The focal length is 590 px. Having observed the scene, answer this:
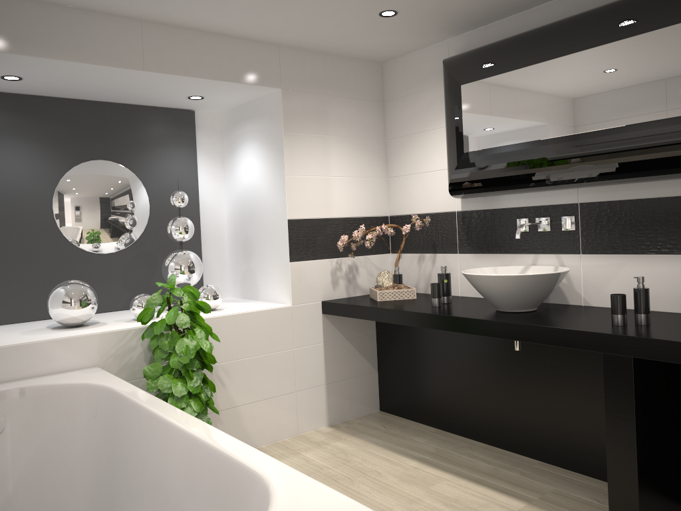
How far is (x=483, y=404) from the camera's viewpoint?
3.52 metres

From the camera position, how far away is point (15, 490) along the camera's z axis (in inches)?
104

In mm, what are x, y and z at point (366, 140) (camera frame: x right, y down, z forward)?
(184, -686, 4238)

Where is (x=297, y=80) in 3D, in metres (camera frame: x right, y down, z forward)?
(-0.28, -1.02, 3.88)

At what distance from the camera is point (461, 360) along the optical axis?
3.64m

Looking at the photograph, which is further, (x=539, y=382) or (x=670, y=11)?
(x=539, y=382)

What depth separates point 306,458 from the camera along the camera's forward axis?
135 inches

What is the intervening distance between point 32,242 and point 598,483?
3.47m

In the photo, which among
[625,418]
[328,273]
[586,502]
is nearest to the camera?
[625,418]

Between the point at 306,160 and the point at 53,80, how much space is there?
1558 millimetres

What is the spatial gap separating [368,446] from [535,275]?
4.95 ft

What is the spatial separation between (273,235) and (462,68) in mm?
1598

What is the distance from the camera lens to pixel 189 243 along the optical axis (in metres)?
4.26

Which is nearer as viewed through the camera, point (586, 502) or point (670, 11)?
point (670, 11)

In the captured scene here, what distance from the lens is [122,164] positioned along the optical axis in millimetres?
3976

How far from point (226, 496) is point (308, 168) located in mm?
2505

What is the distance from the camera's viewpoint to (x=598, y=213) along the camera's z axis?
10.2 ft

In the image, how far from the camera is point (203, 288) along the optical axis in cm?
369

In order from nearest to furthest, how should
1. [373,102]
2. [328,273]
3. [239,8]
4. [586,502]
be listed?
[586,502]
[239,8]
[328,273]
[373,102]

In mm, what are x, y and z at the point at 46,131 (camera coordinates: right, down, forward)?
(-1840, -655, 3686)

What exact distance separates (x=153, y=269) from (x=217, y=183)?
0.80 m

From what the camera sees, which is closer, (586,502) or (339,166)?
(586,502)

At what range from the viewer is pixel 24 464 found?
2664 millimetres
